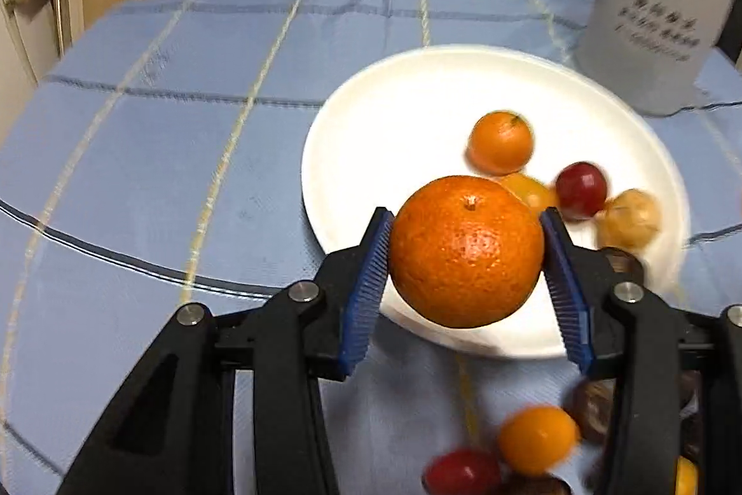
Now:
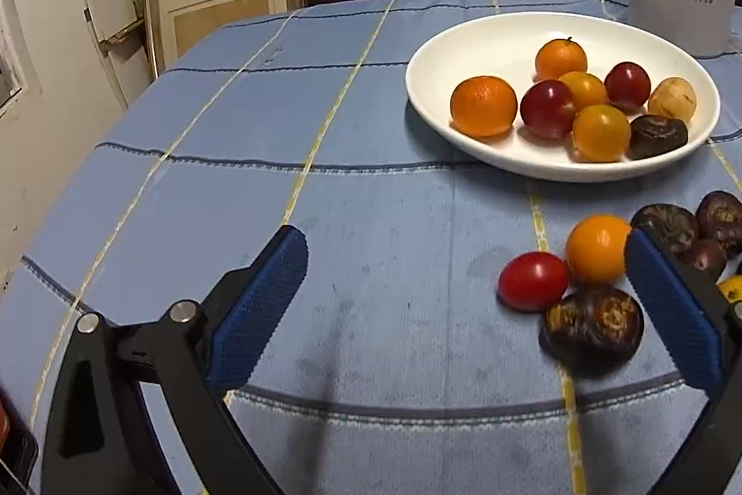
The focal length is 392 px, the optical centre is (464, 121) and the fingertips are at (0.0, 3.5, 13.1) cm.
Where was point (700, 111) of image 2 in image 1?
[663, 241]
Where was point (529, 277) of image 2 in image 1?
[458, 478]
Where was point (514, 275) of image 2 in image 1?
[440, 474]
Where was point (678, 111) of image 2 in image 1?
[639, 241]
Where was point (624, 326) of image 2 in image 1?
out of view
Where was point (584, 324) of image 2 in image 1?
out of view
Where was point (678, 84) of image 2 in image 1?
[643, 203]
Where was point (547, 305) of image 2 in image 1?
out of view
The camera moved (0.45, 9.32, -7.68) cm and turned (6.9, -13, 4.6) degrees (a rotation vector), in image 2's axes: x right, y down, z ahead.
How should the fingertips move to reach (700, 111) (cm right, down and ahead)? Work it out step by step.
In image 1: (663, 241)
Lens distortion: too large to triangulate
Estimated depth: about 26.4 cm
Right of the camera: about 18.2 cm
Down from the camera: about -0.8 cm
From the fingertips = (right, down, depth) - fingertips = (18.2, -0.8, 26.4) - (0.0, 3.5, 13.1) = (18.2, -4.3, 13.3) cm
Between the fingers? no
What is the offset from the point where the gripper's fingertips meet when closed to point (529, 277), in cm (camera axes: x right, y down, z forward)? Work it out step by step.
In image 1: (458, 478)
Lens distortion: too large to triangulate
Estimated depth: about 16.5 cm
Right of the camera: about 2.9 cm
Down from the camera: about 7.0 cm
From the fingertips = (right, down, depth) - fingertips = (2.9, 7.0, 16.5) - (0.0, 3.5, 13.1) = (2.9, 3.5, 3.4) cm
Between the fingers? no
